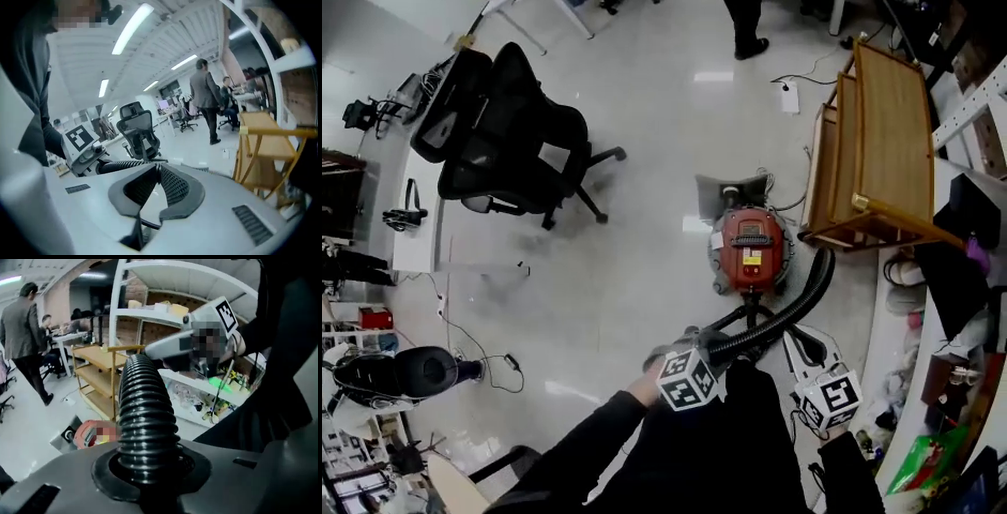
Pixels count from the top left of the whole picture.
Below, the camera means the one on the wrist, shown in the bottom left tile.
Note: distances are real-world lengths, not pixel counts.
The distance of point 95,434 from point 138,321 is about 145 centimetres.
The distance from the camera to point 88,321 is 118 centimetres.
Point 188,323 and point 118,431 are 58 centimetres apart.
Measured in 3D, the distance from point 100,373 to point 183,407 is 102 centimetres.
Point 100,373 is farther from the camera than point 95,434 by 43 centimetres.
